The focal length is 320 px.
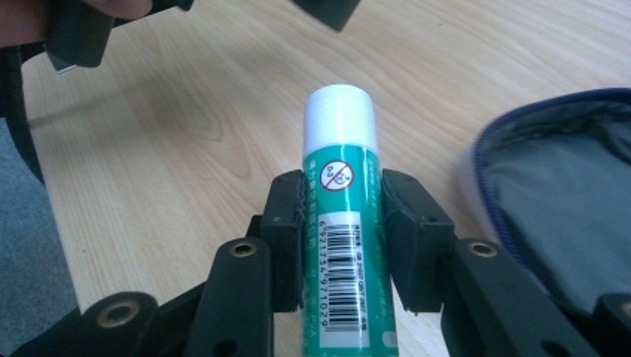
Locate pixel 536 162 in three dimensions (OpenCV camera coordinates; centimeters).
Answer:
(11.7, -0.8, 16.9)

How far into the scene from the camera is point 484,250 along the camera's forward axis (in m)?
0.07

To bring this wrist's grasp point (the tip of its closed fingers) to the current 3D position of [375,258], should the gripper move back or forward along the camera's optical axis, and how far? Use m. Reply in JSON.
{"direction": "back", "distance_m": 0.031}

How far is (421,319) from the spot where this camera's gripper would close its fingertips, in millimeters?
70

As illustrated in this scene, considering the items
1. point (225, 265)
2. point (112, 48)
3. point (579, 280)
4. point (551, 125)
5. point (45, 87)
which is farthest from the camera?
point (112, 48)

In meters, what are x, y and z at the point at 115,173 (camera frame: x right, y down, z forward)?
(-0.118, -0.003, 0.191)

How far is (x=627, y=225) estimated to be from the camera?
151 mm

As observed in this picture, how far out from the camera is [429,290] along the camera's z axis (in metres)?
0.07

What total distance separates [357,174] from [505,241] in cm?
6.8

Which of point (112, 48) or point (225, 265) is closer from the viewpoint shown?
point (225, 265)

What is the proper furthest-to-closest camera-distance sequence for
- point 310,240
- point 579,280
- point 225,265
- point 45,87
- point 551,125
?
point 45,87 > point 551,125 > point 579,280 > point 310,240 > point 225,265

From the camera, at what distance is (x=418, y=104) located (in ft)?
0.71

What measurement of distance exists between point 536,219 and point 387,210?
106 mm

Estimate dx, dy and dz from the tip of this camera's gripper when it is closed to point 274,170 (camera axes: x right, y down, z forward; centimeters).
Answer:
(-3.2, -1.1, 7.5)

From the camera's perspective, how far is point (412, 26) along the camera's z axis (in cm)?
27.2

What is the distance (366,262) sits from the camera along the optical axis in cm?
8.0

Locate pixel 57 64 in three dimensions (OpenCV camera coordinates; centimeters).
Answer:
(-20.6, -9.1, 25.7)

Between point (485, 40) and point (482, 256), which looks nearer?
point (482, 256)

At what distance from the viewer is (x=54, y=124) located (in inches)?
8.59

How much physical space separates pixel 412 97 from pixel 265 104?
10.0 centimetres

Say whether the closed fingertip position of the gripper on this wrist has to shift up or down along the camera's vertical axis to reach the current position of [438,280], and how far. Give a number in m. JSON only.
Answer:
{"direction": "down", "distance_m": 0.017}

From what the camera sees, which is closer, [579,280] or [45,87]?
[579,280]

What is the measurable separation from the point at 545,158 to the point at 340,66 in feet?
0.48

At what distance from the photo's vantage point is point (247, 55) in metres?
0.26

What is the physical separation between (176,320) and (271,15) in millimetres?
287

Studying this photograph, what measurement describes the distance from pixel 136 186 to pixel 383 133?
0.15m

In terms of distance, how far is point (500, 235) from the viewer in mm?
119
